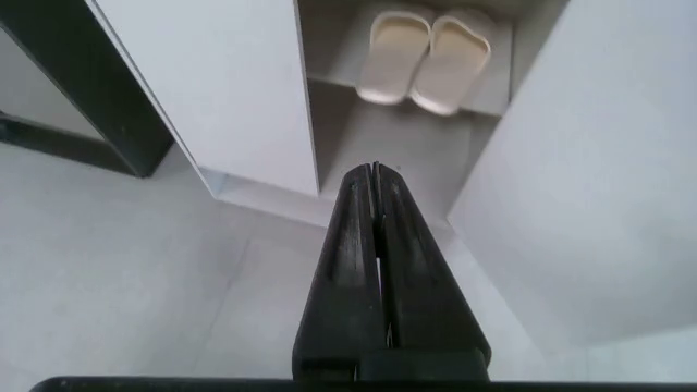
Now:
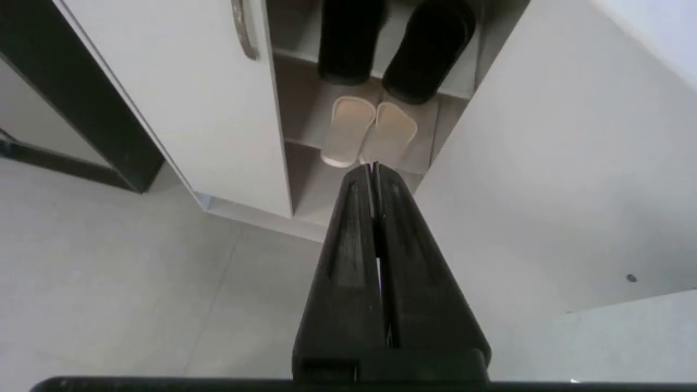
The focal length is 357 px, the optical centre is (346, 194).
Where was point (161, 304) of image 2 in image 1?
[159, 305]
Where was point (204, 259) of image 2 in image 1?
[211, 253]
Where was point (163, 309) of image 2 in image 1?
[161, 312]
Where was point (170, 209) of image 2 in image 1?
[176, 197]
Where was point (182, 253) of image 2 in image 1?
[187, 245]
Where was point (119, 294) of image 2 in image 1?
[111, 293]
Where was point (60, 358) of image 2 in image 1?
[36, 370]
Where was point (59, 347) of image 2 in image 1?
[36, 357]
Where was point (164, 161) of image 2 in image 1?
[174, 145]
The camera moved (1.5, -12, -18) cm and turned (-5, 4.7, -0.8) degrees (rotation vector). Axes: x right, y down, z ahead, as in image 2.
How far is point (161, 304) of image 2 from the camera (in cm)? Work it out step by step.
In image 1: (159, 305)
Lens distortion: small
Corrected for the turn = (159, 305) rotated by (5, -4.7, 0.8) degrees = (123, 273)
Disparity in x = 123 − 161 = -38 px
Pixels from centre = 123 − 346 = -223 px
Depth = (focal length × move right − pixels from centre × move ahead) ÷ disparity = (357 × 1.5 − (-223) × (-18)) ÷ (-38) = (535.5 − 4014) ÷ (-38) = -3478.5 ÷ (-38) = 91.5 cm
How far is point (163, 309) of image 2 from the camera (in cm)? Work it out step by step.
In image 1: (161, 312)
Lens distortion: small
Corrected for the turn = (161, 312) rotated by (5, -4.7, 0.8) degrees = (126, 280)
Disparity in x = 126 − 163 = -37 px
Pixels from centre = 126 − 346 = -220 px
Depth = (focal length × move right − pixels from centre × move ahead) ÷ disparity = (357 × 1.5 − (-220) × (-18)) ÷ (-37) = (535.5 − 3960) ÷ (-37) = -3424.5 ÷ (-37) = 92.6 cm
